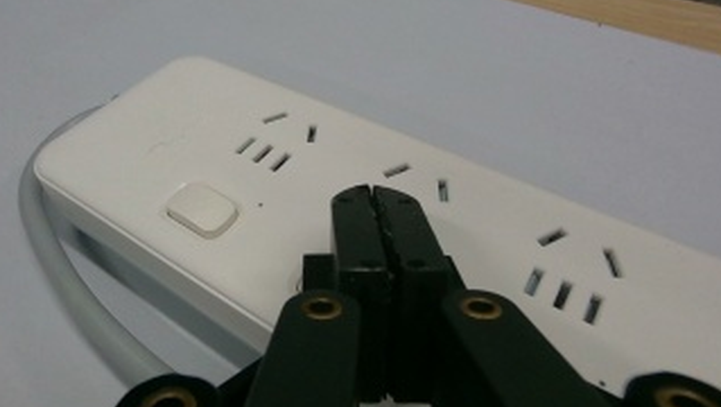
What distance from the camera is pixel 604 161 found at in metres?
0.178

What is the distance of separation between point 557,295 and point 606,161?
88mm

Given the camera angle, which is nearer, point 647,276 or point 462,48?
point 647,276

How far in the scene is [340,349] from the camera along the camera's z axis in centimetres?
6.1

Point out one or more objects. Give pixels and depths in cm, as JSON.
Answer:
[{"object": "square white button", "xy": [202, 209], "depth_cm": 12.0}, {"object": "white power strip", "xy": [482, 222], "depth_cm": 12.1}]

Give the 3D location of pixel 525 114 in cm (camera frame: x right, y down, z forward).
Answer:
(6.3, -3.5, 19.4)

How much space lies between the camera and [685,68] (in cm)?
21.2

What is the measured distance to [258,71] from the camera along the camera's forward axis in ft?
0.696

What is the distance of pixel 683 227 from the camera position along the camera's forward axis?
15.9 centimetres

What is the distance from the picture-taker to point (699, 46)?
0.860 ft

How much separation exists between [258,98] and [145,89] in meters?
0.039

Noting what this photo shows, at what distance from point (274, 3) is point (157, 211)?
0.168 m

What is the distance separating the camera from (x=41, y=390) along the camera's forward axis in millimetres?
120

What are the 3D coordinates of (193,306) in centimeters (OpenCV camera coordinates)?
(-4.2, 2.6, 12.0)

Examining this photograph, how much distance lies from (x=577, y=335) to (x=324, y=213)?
61 millimetres

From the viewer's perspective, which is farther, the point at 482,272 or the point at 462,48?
the point at 462,48

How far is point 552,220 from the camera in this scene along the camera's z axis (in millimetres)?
122

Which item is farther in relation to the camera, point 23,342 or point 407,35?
point 407,35
